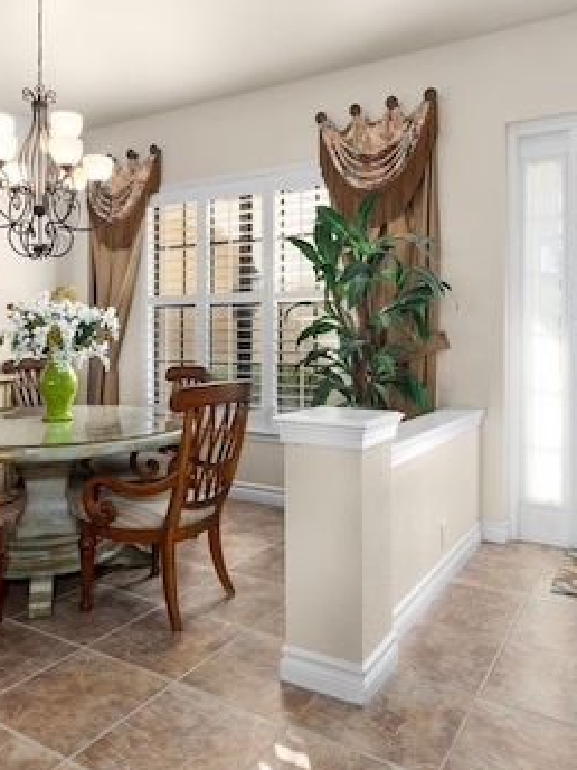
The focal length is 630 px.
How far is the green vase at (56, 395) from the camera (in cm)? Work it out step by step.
Opposite edges: (55, 361), (55, 423)
Physical size ≈ 31.3 cm
Size in pixels = 423 - 361 = 62 px
Distance = focal length × physical size / size in pixels = 630 × 31.3 / 62 = 318.0 cm
